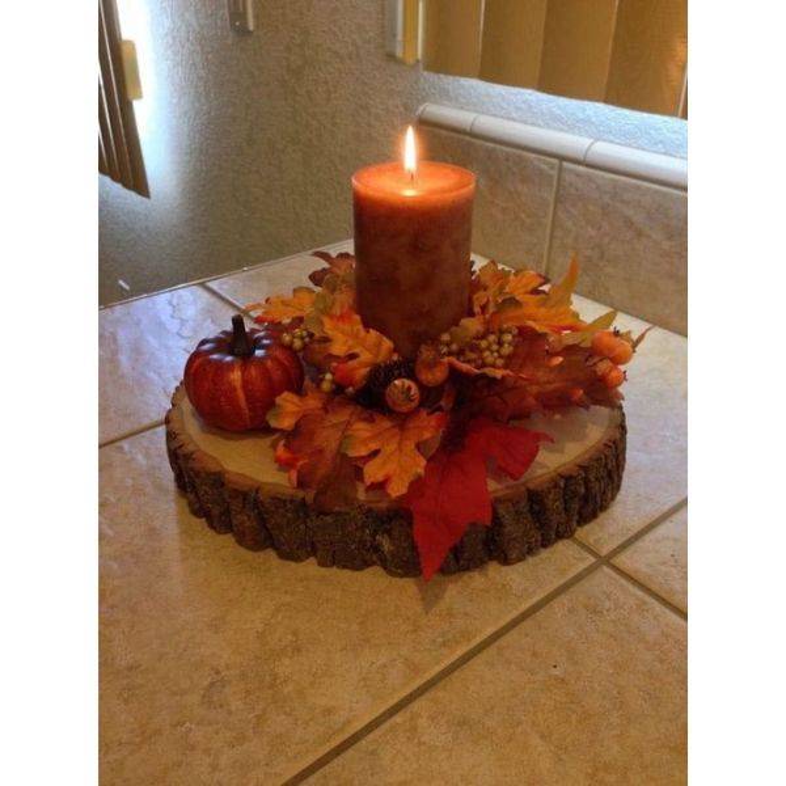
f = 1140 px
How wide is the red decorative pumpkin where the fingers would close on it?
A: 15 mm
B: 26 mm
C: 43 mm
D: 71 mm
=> D
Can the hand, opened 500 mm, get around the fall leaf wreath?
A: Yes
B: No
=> A
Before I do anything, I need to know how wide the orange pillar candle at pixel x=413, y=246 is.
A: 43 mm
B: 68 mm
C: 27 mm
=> B
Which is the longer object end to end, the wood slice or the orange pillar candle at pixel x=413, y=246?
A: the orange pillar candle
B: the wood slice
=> B
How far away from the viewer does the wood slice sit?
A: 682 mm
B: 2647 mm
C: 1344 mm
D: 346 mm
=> A
